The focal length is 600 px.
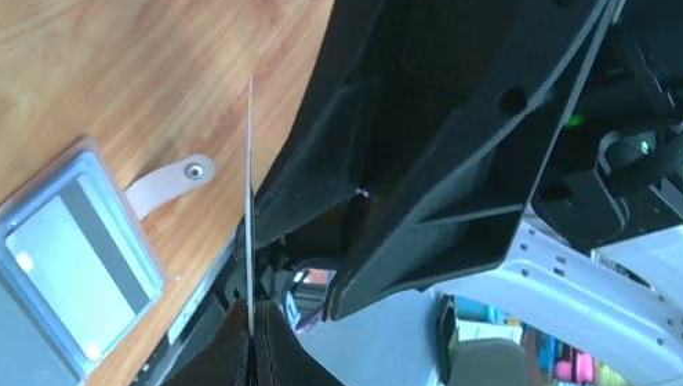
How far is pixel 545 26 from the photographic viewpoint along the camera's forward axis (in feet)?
0.61

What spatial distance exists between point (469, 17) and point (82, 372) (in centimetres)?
24.5

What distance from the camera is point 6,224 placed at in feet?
0.82

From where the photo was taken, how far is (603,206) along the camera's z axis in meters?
0.31

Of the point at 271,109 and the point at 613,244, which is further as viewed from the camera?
the point at 271,109

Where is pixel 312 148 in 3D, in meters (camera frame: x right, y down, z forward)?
(-0.010, -0.015, 0.201)

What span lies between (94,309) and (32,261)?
0.151ft

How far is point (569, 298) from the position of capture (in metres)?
0.42

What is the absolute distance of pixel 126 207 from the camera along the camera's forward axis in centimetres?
31.9

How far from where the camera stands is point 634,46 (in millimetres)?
264

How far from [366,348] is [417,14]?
19.90 inches

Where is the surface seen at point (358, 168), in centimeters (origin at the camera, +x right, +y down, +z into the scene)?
(0.5, -0.9, 22.3)

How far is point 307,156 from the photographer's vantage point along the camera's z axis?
0.658 feet

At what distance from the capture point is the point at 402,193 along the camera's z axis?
182mm

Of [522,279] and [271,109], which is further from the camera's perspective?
[271,109]

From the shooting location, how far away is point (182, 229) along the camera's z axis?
0.38 metres

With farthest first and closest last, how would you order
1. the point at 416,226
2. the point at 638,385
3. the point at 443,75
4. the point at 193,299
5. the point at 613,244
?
the point at 638,385
the point at 193,299
the point at 613,244
the point at 443,75
the point at 416,226

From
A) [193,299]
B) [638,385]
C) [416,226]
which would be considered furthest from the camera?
[638,385]

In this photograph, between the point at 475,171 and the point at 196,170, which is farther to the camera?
the point at 196,170

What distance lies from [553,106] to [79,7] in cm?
23.6

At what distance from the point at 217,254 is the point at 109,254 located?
121mm

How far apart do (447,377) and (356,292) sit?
2.763 ft

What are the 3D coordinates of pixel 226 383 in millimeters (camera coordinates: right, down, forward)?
(-17, 28, 85)
